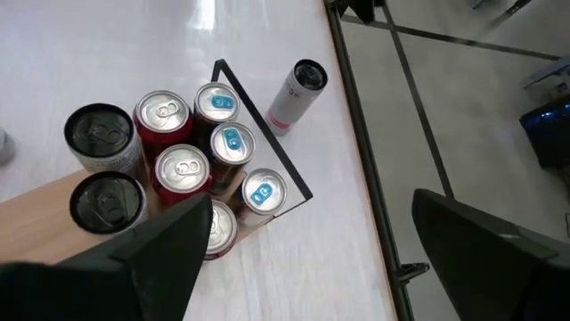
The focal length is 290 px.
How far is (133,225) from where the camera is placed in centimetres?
24.3

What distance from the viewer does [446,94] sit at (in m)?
2.184

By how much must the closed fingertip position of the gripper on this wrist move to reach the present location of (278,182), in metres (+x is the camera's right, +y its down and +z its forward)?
(-0.017, 0.007, 0.216)

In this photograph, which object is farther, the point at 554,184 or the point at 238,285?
the point at 554,184

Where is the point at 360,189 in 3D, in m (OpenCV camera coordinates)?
(0.150, 0.060, 0.574)

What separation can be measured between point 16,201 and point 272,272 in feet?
1.141

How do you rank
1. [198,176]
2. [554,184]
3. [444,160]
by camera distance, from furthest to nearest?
[554,184] > [444,160] > [198,176]

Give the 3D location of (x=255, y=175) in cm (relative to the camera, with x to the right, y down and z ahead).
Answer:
(-3.1, 1.8, 32.0)

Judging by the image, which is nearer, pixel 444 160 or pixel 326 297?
pixel 326 297

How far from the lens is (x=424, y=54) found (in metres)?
2.274

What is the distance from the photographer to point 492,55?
264.2 centimetres

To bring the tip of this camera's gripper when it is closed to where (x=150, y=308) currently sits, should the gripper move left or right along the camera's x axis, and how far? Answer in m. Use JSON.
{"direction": "left", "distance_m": 0.041}

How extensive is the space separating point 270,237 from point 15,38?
509 millimetres

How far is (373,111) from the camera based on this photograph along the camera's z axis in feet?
6.054

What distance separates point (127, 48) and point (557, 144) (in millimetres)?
2941

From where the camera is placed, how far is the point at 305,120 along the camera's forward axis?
0.589m

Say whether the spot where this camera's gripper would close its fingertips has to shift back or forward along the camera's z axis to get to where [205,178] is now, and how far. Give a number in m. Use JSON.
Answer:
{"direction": "forward", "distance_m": 0.199}

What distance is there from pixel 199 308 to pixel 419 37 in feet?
8.442

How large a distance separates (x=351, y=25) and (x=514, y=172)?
1.613m

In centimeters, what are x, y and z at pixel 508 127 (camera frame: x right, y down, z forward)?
(181.2, -25.7, 232.4)

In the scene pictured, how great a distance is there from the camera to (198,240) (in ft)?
0.300

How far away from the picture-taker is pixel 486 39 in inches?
106.77

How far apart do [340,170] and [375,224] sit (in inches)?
4.77

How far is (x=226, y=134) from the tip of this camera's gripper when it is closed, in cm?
23.2

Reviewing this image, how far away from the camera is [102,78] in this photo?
47.8 centimetres

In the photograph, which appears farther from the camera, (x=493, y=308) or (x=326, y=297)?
(x=326, y=297)

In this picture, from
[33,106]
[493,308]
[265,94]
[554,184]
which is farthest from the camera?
[554,184]
